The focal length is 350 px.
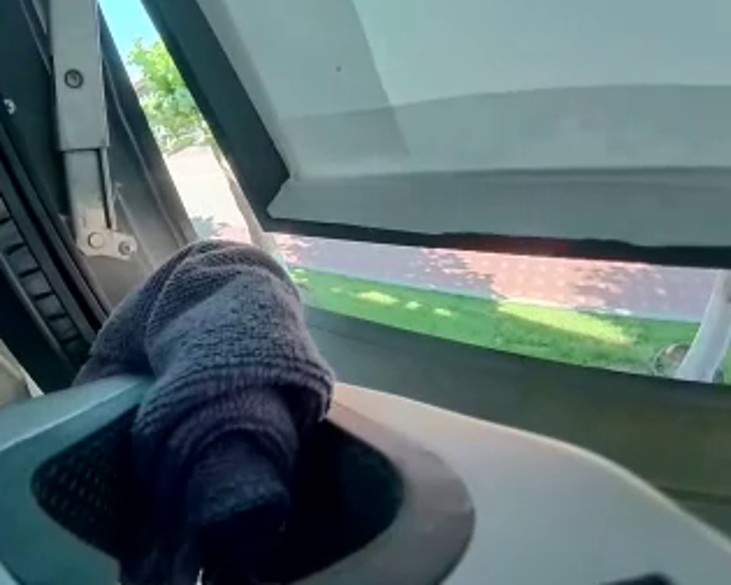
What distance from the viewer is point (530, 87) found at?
16.0 centimetres

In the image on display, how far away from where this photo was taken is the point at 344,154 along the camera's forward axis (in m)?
0.231

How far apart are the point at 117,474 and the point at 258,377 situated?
0.148ft

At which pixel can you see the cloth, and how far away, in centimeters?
(214, 391), 7.7 centimeters

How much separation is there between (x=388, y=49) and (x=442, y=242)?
106 millimetres

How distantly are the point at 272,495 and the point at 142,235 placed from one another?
20.5 cm

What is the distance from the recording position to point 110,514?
0.069 m

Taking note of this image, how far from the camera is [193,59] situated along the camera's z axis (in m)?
0.161

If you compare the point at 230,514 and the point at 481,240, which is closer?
the point at 230,514

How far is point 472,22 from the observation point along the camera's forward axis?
145 millimetres

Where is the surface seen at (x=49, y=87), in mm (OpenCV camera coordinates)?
(-163, -107, 113)

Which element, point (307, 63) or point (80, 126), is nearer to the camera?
point (80, 126)

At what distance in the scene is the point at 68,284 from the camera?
138 mm

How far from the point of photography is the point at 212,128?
0.195 m

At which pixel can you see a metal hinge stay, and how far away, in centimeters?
(75, 63), 11.5 centimeters

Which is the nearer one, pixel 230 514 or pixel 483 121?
pixel 230 514

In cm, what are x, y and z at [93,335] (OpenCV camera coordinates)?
(-14.2, 3.1, 15.5)

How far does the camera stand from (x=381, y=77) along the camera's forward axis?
181 mm

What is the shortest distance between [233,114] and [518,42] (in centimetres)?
17.1
